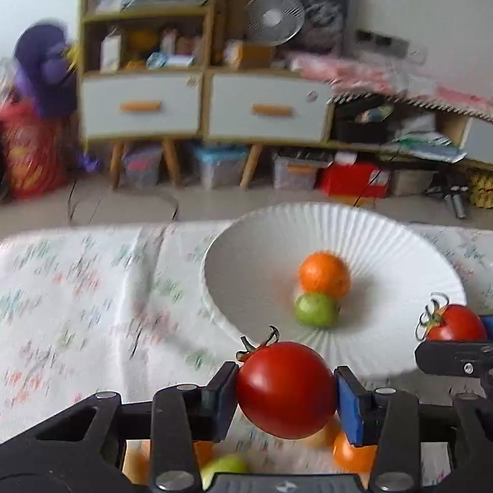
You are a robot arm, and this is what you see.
Question: Suppose a lens blur is added that grows stronger with distance from the camera. Which of the large tomato at (284, 383) or the green fruit at (315, 308) would be less blurred?
Options: the large tomato | the green fruit
Answer: the large tomato

Question: In 'the large tomato at (284, 383) is ___ the camera than the orange tomato at (323, 272)', which phrase, closer to or farther from, would make the sentence right?
Options: farther from | closer to
Answer: closer to

